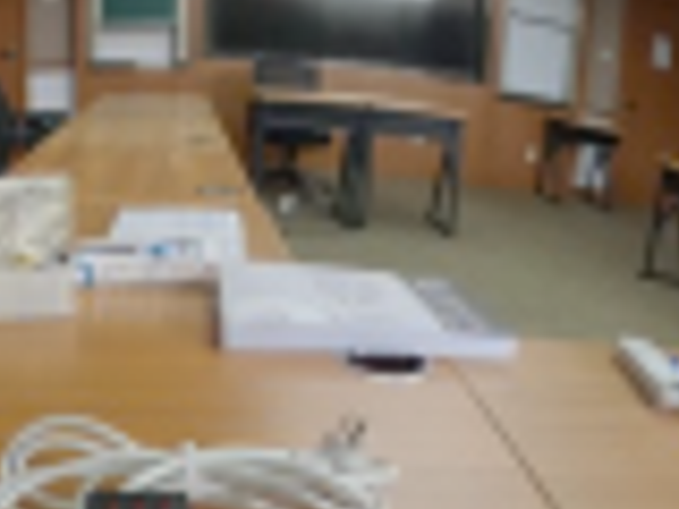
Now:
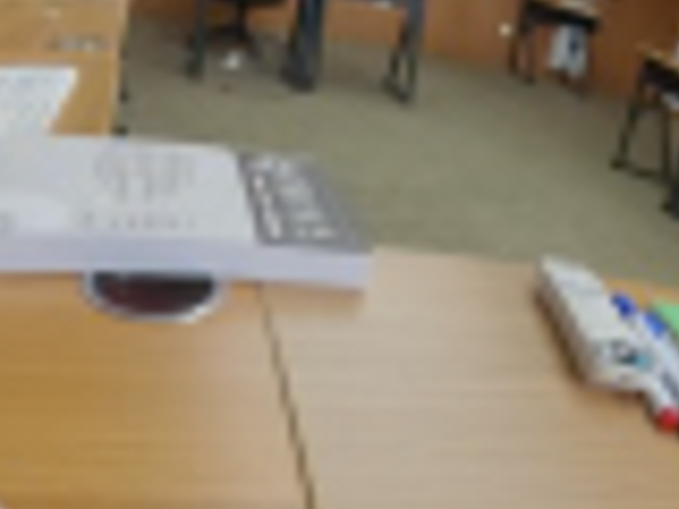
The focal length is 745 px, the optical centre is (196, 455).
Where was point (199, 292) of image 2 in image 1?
[413, 364]
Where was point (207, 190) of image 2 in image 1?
[397, 300]
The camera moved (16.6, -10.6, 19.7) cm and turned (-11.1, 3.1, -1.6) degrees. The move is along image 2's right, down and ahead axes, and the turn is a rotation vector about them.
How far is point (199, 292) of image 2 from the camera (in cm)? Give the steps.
In image 1: (413, 364)
Lens distortion: too large to triangulate
Depth ~ 43.9 cm
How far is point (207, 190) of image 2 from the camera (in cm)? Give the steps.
In image 1: (397, 300)
Lens distortion: too large to triangulate
Depth ~ 50.5 cm
